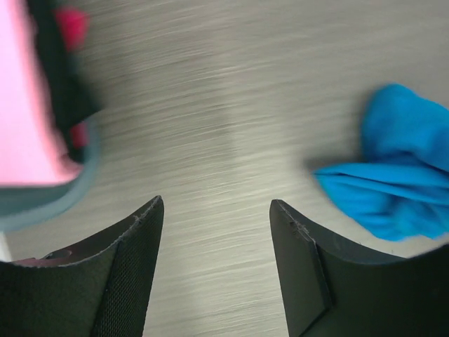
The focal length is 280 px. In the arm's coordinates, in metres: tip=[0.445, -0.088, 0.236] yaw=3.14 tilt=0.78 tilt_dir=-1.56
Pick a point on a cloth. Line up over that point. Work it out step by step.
Cloth: at (395, 193)
Going straight down, the gripper lands at: (222, 167)
Offset right in the picture ≈ 0.195 m
Offset up in the picture ≈ -0.023 m
Picture right, in the arm's axes = (cos(yaw), sin(yaw)) = (cos(3.14), sin(3.14)) = (-1.000, 0.002)
Picture up, in the arm's axes = (-sin(yaw), cos(yaw)) = (-0.002, -1.000)
Move = offset right × picture right + offset up × picture up = 0.195 × (-1.000, 0.002) + (-0.023) × (-0.002, -1.000) = (-0.195, 0.023) m
Target = tip + move = (0.445, -0.088) + (-0.195, 0.023) = (0.250, -0.065) m
Distance to move = √((-0.195)² + 0.023²) = 0.196 m
Already lined up (within 0.02 m)? 0.196 ≥ 0.02, so no
